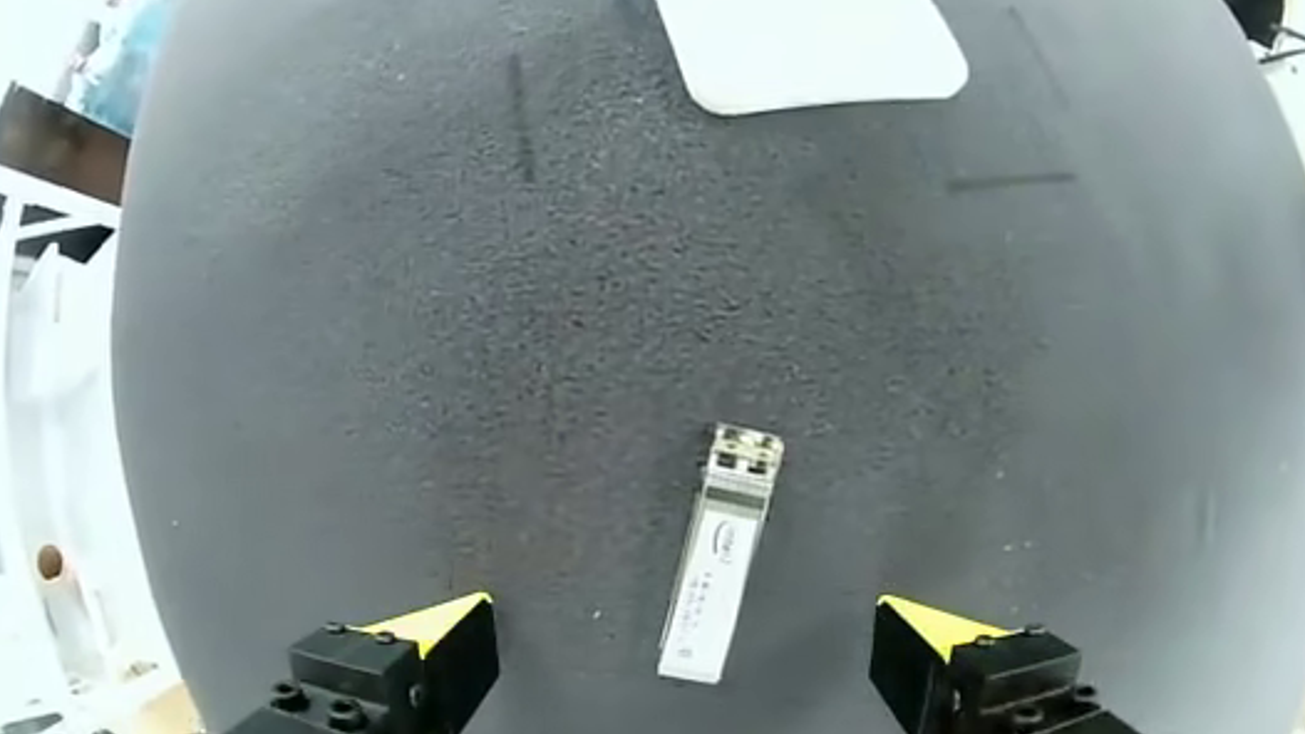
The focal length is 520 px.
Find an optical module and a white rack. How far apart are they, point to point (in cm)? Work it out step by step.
Optical module: at (715, 549), depth ≈ 10.5 cm
White rack: at (819, 33), depth ≈ 10.8 cm
Difference in the image plane ≈ 13.2 cm
Depth difference = 10.8 - 10.5 = 0.3 cm
Total distance = sqrt(difference in the image plane^2 + depth difference^2) = sqrt(13.2^2 + 0.3^2) = 13.2 cm
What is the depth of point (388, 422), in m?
0.11
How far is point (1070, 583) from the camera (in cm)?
11.5
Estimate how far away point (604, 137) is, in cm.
11.1
